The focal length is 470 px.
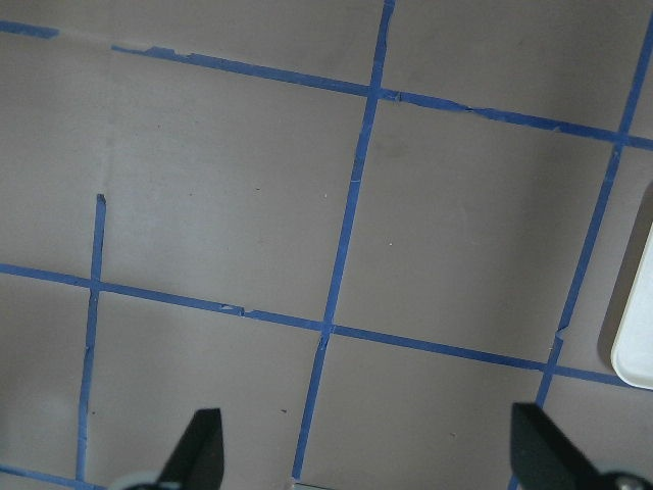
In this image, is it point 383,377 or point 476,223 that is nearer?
point 476,223

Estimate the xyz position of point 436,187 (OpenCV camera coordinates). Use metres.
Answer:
(0.105, -0.056, 0.463)

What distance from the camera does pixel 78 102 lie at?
1.494ft

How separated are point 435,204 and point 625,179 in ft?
0.60

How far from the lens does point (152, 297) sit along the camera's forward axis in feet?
1.64

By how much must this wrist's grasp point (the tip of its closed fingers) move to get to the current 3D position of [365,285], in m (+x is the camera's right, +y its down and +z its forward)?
(0.026, -0.016, 0.327)

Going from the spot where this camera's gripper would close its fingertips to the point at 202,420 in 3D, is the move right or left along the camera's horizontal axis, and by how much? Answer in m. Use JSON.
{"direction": "left", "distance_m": 0.048}

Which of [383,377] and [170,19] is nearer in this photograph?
[170,19]

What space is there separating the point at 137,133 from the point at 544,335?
0.46 metres

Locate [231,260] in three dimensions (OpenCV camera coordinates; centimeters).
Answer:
(-10.0, 1.6, 48.7)

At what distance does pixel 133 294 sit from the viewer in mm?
499

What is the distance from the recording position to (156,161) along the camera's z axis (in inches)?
18.37

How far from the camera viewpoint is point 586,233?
467 mm

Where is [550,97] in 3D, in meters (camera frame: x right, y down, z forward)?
(0.206, -0.137, 0.441)

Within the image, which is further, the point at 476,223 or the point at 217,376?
the point at 217,376

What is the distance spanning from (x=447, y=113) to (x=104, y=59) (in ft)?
1.07

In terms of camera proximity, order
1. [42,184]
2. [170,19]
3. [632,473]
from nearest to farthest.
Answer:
[170,19] → [42,184] → [632,473]

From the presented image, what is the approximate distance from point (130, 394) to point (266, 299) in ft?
0.63

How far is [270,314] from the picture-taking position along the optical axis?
0.50m

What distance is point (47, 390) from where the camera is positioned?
20.75 inches

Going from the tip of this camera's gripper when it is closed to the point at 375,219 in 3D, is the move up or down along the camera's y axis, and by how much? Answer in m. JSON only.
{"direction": "up", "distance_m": 0.083}

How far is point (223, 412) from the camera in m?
0.52

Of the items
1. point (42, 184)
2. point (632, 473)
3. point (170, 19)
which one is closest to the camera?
point (170, 19)

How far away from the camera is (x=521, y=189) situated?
0.46m

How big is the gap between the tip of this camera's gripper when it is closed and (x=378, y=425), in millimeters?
389

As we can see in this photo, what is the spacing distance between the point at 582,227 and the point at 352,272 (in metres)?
0.23

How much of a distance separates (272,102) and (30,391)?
16.45 inches
